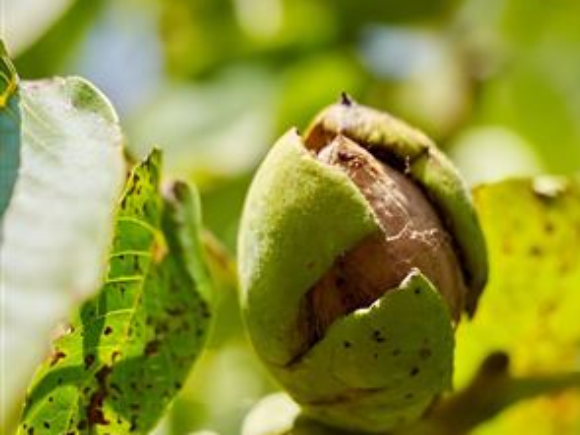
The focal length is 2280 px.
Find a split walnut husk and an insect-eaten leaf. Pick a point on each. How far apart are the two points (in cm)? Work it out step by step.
Split walnut husk: at (360, 266), depth ≈ 32.7 cm
Insect-eaten leaf: at (120, 341), depth ≈ 34.3 cm
Offset across the image ≈ 3.7 cm
Depth offset = 34.3 − 32.7 = 1.6 cm
Straight-line distance = √(offset across the image² + depth offset²) = √(3.7² + 1.6²) = 4.0 cm
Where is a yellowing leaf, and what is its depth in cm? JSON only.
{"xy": [551, 272], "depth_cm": 39.0}
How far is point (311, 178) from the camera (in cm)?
32.4
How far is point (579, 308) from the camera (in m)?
0.401
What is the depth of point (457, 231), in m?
0.340
